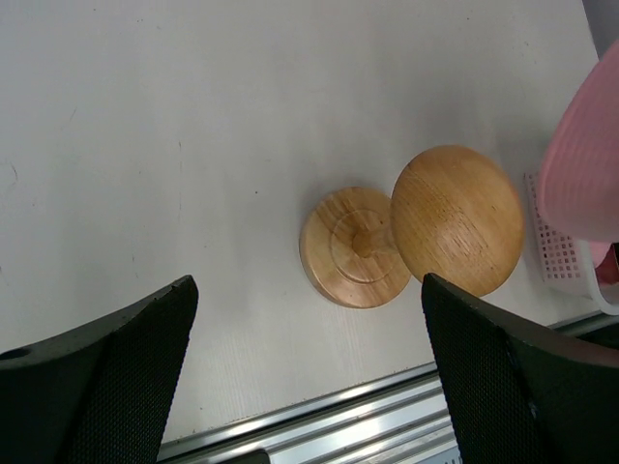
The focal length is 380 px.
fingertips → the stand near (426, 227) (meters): 0.15
